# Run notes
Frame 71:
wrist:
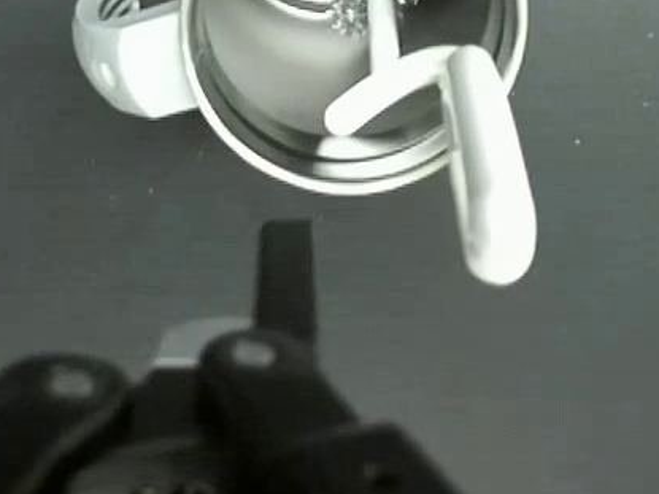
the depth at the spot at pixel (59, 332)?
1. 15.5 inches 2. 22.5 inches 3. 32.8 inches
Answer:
2
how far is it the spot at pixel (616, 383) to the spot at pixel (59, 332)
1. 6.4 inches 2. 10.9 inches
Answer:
2
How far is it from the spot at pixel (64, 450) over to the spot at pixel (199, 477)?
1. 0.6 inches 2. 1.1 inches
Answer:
1
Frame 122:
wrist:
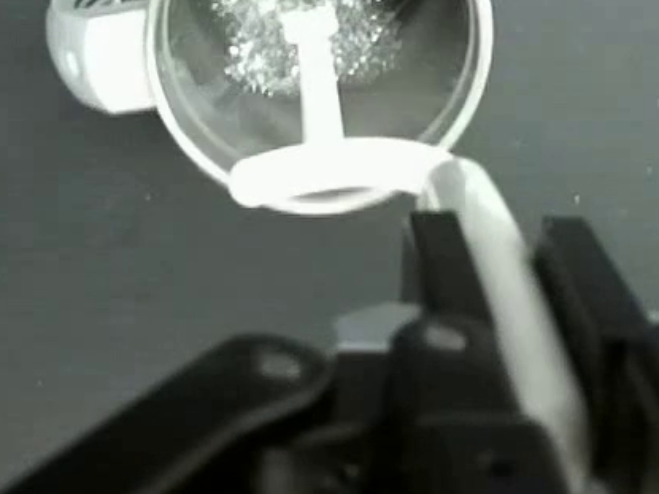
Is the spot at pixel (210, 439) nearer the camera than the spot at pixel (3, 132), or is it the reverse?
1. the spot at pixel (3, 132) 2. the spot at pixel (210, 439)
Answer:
2
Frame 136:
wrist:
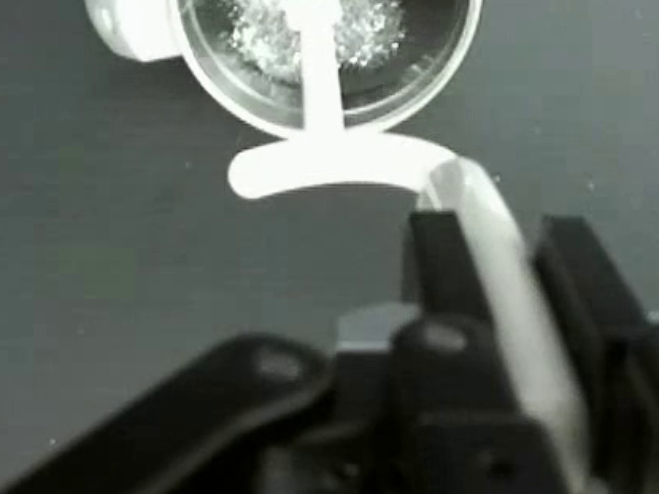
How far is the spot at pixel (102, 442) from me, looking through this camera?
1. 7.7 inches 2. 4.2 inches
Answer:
2
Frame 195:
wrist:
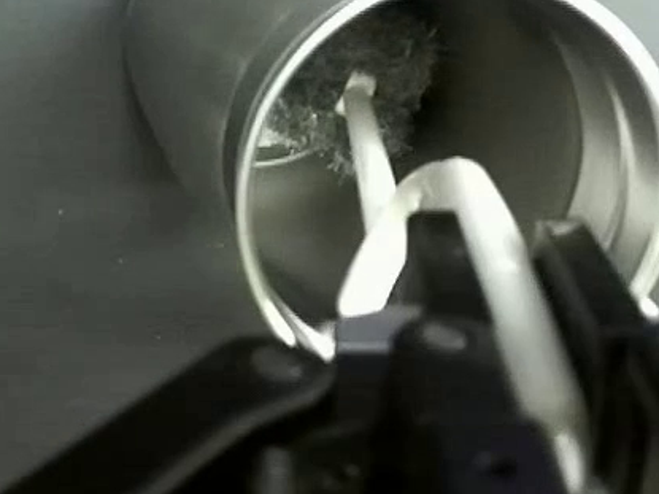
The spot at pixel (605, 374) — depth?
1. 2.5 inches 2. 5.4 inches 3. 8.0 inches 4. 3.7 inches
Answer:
2
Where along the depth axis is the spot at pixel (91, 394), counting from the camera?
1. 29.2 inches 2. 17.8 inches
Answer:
2
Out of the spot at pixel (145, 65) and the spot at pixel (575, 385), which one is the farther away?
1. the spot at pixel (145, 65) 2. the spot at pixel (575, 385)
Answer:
1
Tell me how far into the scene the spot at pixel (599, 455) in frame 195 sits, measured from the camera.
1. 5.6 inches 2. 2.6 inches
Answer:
1
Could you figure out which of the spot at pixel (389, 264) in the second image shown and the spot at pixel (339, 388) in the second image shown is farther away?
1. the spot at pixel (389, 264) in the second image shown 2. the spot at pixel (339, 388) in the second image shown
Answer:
1
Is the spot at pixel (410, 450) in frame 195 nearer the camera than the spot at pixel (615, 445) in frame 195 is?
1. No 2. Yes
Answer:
2
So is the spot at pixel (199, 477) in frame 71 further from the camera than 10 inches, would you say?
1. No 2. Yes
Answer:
1
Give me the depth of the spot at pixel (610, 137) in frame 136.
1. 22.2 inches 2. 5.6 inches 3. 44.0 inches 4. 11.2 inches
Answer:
1
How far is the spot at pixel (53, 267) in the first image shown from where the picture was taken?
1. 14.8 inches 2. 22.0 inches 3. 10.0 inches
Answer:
2
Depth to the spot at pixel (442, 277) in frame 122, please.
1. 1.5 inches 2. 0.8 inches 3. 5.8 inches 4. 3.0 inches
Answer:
3
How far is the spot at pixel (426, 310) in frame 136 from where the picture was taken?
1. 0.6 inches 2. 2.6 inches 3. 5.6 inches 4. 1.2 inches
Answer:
3
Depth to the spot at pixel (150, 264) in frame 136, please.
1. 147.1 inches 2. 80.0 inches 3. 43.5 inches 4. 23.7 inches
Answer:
4
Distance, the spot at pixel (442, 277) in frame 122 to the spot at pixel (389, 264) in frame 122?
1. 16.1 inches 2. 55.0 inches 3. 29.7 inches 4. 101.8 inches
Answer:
1
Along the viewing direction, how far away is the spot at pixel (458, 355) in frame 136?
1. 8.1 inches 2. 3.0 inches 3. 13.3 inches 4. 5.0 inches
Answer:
4
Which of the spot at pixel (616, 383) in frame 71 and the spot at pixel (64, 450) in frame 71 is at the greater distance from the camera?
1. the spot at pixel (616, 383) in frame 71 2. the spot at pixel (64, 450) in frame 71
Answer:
1
